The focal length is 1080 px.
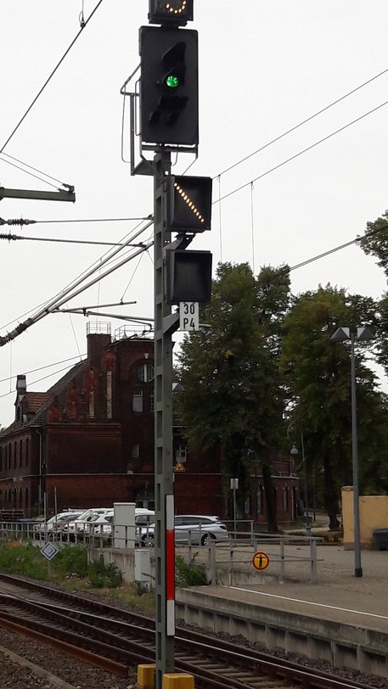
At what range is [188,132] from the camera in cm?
982

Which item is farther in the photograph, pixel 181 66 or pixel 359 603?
pixel 359 603

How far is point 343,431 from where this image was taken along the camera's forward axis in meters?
52.0

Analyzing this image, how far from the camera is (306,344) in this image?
53602 mm

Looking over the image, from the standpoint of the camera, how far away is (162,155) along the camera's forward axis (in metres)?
10.0

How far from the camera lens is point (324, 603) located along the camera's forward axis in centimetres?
1932

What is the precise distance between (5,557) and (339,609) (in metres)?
22.5

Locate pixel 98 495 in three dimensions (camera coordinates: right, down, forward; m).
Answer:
(-5.85, 9.32, 66.22)

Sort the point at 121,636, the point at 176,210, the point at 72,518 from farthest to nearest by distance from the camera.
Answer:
the point at 72,518 > the point at 121,636 > the point at 176,210

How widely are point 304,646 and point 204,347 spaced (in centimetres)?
4122

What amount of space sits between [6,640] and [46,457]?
48.1 m

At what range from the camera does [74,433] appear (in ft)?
219

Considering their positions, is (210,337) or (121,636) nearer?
(121,636)

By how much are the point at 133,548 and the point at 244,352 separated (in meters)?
27.7

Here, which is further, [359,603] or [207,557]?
[207,557]

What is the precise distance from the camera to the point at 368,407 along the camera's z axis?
52.6 metres

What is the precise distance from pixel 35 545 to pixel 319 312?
2006 cm

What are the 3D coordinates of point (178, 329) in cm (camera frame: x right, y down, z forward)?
(-14, -13, 961)

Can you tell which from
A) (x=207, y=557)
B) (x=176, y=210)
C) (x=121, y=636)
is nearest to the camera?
(x=176, y=210)

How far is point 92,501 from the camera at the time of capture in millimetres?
66025

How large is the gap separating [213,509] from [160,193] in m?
59.7

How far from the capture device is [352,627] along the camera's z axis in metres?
15.1

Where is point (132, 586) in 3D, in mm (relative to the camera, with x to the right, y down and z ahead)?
(-1609, 6379, 28281)
